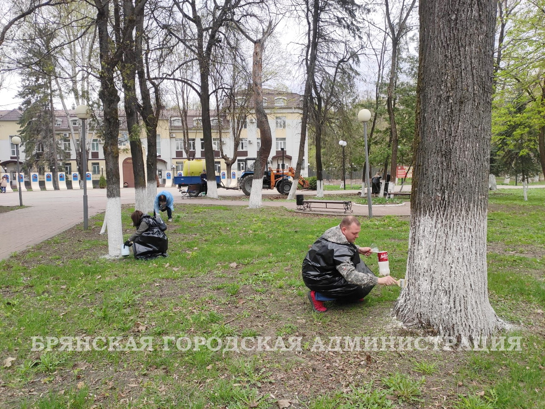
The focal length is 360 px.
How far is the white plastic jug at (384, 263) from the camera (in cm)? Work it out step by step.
Edges: (382, 251), (385, 276)
Real size ≈ 25.9 cm
Size in the image = √((385 − 382)² + (276 − 251)²) = 25 px
Distance = focal length × real size / size in the image = 360 × 25.9 / 25 = 373.0 cm
